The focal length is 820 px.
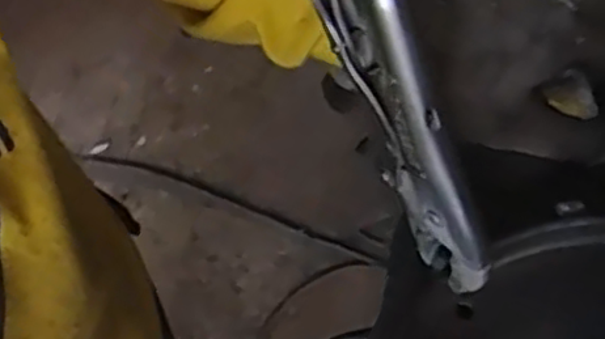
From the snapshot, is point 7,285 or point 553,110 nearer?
point 7,285

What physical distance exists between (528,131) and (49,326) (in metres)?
0.23

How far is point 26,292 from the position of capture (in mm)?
238

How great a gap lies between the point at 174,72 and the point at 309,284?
483 mm

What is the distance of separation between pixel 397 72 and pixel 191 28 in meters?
0.15

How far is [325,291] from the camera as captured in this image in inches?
49.30

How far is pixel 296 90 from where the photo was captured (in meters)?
1.44

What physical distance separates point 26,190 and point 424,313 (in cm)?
17.6

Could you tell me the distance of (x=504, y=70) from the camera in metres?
0.36

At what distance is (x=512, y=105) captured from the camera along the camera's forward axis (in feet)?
1.21

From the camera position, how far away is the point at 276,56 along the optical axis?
0.37 meters

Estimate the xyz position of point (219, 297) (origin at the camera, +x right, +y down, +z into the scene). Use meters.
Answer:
(-0.125, 0.193, 1.260)

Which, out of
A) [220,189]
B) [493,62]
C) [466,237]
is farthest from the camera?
[220,189]

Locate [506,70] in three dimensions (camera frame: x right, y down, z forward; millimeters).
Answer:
(89, -44, 357)

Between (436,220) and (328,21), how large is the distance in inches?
3.50

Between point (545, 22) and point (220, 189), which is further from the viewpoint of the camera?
point (220, 189)

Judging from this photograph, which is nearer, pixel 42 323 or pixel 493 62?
pixel 42 323

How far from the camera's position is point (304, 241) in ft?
4.30

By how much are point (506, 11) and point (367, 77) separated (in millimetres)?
104

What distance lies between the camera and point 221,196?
135.3 cm

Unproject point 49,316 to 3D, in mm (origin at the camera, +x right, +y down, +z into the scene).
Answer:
(-73, 42, 242)

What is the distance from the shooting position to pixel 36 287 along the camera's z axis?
9.47 inches

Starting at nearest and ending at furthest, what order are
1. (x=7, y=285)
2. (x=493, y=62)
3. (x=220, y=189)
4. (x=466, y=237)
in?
(x=7, y=285), (x=466, y=237), (x=493, y=62), (x=220, y=189)
